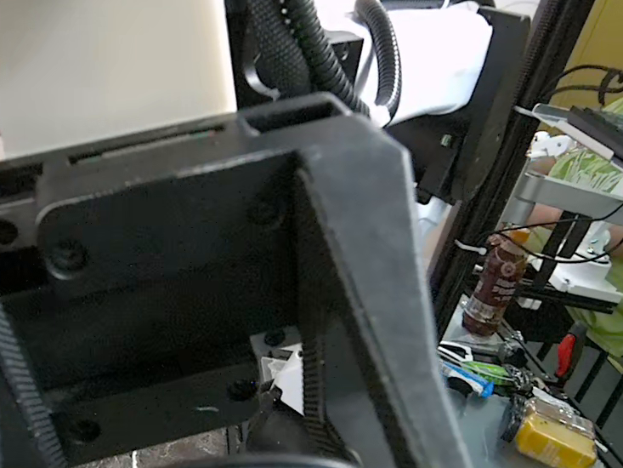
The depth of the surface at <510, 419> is 83 cm.
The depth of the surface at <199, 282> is 12 cm.
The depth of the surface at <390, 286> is 9 cm.
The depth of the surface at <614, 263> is 148 cm.
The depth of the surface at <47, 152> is 12 cm.
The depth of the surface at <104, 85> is 12 cm.
